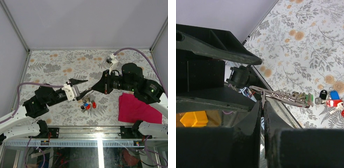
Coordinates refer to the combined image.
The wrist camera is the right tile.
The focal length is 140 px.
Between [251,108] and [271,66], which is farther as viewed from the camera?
[271,66]

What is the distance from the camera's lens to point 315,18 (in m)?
0.53

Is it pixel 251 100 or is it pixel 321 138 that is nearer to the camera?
pixel 321 138

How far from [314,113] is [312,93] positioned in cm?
7.0

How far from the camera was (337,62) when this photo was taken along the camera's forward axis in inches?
17.58

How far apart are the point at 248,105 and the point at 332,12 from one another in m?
0.53

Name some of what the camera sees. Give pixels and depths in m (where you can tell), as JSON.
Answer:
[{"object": "blue key", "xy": [334, 95], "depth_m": 0.425}, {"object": "keyring", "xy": [283, 95]}, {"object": "dark tag", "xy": [323, 95], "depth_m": 0.448}]

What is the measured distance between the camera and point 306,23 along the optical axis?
55.2 cm

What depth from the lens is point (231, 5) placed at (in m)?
0.66

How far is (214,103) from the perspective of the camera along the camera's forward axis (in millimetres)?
149

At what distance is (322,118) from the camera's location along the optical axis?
0.43m

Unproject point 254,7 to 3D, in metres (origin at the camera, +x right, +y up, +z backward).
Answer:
(-0.028, 0.402, -0.721)

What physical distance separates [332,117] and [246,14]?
63.9 centimetres

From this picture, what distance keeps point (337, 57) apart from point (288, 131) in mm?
498

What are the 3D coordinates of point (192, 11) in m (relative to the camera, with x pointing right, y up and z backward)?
(-0.294, 0.316, -0.599)

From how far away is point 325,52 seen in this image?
478 mm

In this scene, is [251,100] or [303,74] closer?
[251,100]

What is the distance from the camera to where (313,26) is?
531 millimetres
